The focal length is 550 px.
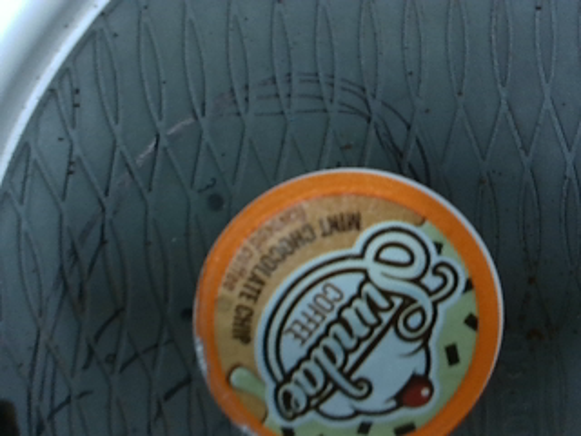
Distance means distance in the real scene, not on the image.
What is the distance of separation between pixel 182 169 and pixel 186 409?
6.0cm

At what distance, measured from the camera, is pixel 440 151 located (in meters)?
0.131

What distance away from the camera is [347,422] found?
0.093 meters

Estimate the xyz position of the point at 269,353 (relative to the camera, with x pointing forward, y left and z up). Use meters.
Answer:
(0.091, 0.005, -0.022)

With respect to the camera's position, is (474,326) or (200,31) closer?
(474,326)

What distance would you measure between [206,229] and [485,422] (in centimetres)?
8.5

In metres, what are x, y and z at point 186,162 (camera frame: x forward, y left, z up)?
(0.131, 0.027, 0.013)

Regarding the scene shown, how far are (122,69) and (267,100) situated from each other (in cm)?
3.4

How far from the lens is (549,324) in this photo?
0.137 metres

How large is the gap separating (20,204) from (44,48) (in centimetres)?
3.7

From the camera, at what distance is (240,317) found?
0.090 m

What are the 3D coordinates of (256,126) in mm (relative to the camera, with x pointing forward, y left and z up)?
(130, 10, 21)

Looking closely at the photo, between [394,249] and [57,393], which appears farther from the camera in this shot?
[57,393]

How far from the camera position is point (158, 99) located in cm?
12.9

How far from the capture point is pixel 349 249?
0.088 metres

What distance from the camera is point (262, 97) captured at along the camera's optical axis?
5.09 inches

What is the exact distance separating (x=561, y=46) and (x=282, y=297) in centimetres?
8.9

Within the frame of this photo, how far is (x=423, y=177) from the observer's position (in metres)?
0.132

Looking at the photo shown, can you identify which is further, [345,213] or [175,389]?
[175,389]

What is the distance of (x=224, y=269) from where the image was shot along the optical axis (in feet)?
0.294

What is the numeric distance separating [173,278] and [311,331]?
0.184ft
